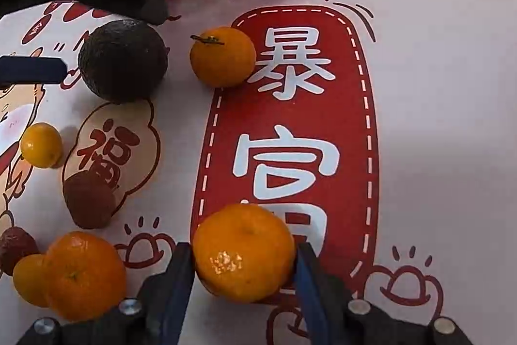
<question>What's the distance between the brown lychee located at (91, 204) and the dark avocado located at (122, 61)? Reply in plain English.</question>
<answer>The Euclidean distance from the brown lychee located at (91, 204) to the dark avocado located at (122, 61) measures 83 mm.</answer>
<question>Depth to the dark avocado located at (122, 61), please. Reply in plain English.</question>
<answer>In camera coordinates, the dark avocado located at (122, 61) has a depth of 154 mm.</answer>
